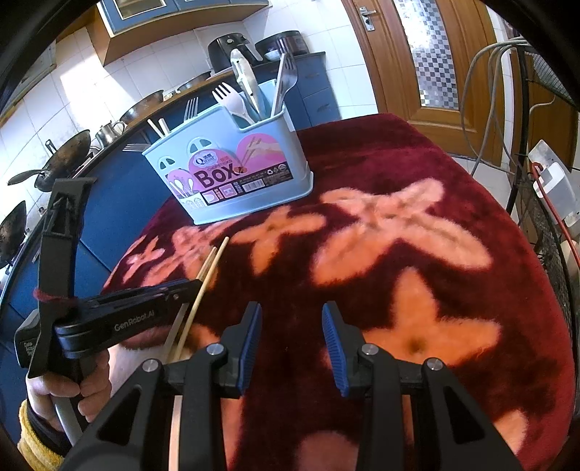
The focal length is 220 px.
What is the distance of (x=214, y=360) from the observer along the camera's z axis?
0.234ft

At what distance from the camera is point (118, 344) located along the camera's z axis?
0.616ft

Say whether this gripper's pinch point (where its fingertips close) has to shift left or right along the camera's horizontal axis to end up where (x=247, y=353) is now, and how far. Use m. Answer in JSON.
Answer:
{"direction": "left", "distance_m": 0.019}

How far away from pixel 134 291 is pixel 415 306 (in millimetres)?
228

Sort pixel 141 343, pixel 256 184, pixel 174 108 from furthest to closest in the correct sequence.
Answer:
1. pixel 174 108
2. pixel 256 184
3. pixel 141 343

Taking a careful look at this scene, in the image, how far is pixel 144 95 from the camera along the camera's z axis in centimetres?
79.2

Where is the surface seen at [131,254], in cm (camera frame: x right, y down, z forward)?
(-29.2, 0.5, 33.2)

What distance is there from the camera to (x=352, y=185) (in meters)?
0.243

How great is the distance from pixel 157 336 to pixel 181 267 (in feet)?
0.290

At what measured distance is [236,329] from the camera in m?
0.094

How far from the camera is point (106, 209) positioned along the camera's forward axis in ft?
1.683

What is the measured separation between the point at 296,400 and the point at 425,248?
13.6cm

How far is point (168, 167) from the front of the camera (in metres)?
0.241

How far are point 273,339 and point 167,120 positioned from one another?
0.788 metres

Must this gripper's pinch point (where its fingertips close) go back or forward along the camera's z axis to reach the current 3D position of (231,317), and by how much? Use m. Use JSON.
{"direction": "forward", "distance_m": 0.037}

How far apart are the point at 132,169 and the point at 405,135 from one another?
74.7 cm

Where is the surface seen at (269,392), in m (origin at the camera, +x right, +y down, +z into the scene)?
(-0.013, 0.087, 0.116)

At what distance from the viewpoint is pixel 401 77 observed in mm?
913

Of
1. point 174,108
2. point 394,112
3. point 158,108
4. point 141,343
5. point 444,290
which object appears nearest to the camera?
point 444,290

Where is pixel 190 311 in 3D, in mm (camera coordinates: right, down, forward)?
(-90, 53, 180)

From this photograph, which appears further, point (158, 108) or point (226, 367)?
point (158, 108)

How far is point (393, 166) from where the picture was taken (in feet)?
0.801

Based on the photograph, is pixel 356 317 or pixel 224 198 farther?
pixel 224 198

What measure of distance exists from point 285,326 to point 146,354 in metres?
0.148

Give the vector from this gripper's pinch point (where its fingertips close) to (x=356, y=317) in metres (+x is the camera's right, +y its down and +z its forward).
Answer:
(0.040, 0.005, 0.002)

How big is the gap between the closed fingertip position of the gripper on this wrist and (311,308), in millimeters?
23

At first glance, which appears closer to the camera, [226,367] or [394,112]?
[226,367]
